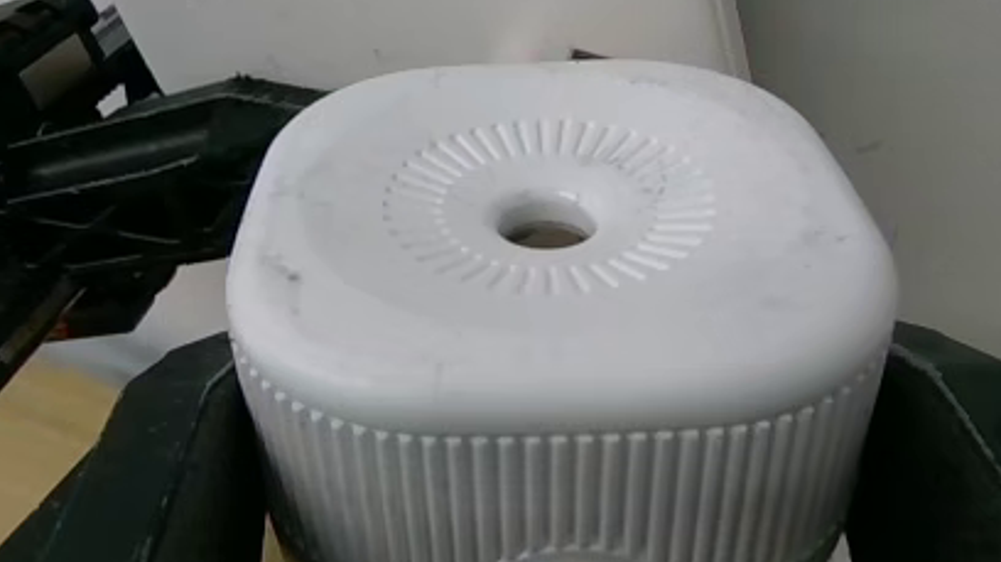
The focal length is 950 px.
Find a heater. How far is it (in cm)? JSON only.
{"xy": [563, 293], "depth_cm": 7.4}
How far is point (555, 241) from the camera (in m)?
0.092
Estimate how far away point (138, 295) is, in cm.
16.3
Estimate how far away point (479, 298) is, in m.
0.073
